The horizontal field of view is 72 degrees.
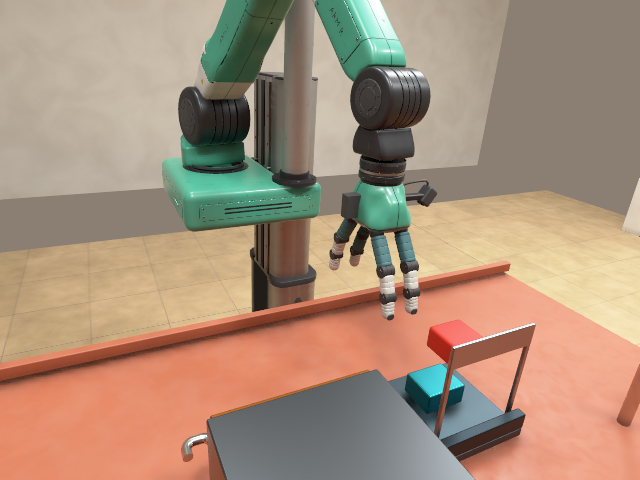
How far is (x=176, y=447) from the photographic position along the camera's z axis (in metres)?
0.52

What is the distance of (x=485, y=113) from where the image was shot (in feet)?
18.33

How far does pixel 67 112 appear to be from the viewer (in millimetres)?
3610

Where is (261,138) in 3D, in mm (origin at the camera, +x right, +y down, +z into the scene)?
(-131, -227, 988)

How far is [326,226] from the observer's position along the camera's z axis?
348.0 cm

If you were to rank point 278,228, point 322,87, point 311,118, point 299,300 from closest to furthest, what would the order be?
point 311,118 < point 278,228 < point 299,300 < point 322,87

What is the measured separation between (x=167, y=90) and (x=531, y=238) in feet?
10.82

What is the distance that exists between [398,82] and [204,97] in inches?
18.82

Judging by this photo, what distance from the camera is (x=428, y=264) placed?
9.641 ft

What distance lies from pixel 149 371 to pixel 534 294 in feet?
2.44

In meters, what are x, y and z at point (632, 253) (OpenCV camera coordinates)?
(2.345, 0.101, 3.316)

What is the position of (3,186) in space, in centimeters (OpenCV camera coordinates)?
(-258.2, -43.7, 360.6)

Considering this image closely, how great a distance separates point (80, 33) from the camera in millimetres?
3452

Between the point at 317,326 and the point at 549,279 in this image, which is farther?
the point at 549,279

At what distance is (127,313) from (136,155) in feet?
7.18

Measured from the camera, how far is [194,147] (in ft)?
2.99

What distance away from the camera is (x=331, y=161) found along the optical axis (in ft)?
15.96

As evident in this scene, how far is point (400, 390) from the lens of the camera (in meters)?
0.61

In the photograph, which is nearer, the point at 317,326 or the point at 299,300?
the point at 317,326

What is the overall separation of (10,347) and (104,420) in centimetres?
176.7

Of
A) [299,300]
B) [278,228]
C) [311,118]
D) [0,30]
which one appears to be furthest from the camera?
[0,30]

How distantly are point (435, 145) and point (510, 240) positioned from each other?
231.7cm

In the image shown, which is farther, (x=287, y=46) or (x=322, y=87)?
(x=322, y=87)
